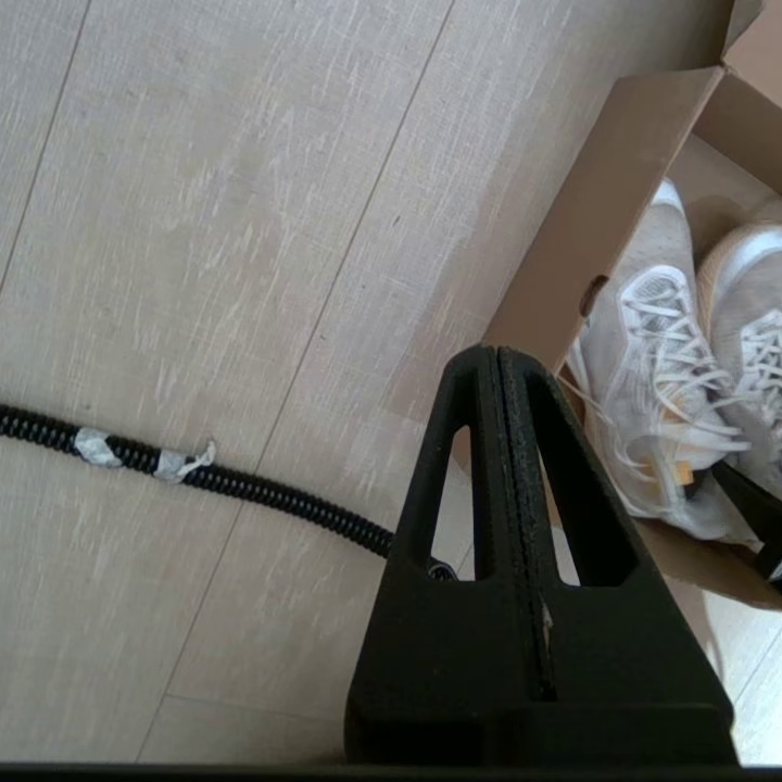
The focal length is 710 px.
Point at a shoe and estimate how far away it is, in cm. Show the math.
Pixel: (653, 381)
Endpoints: (579, 391), (712, 355)
Size in the image = sqrt((712 - 579)**2 + (391 - 355)**2) = 138 px
Real size ~ 10.2 cm
Depth = focal length * real size / size in the image = 710 * 10.2 / 138 = 52.5 cm
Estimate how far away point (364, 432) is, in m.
0.574
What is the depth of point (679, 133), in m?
0.419
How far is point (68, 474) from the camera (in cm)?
53.5
